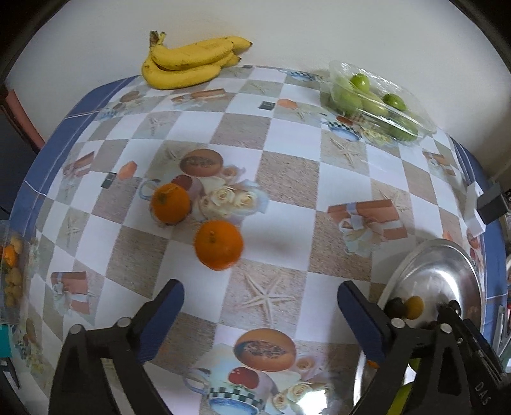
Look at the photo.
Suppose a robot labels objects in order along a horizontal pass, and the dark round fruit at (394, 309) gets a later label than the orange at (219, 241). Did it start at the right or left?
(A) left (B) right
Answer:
(A)
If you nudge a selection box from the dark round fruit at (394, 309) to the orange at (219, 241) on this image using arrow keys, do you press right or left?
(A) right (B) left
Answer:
(B)
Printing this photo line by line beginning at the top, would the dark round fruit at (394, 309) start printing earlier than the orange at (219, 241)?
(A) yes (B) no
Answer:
(B)
